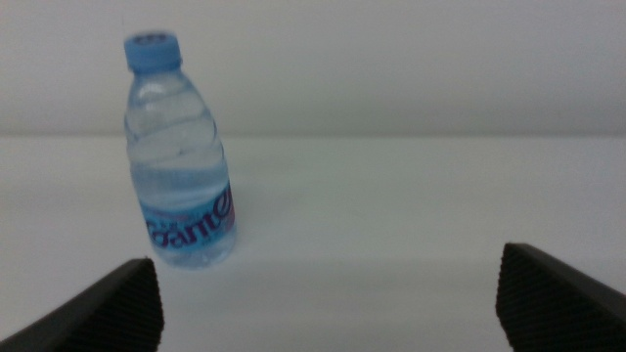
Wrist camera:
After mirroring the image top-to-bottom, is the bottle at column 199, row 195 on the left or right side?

left

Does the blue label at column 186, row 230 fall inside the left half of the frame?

yes

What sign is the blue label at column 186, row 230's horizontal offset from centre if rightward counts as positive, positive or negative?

negative

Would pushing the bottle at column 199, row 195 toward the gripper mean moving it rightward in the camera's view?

yes

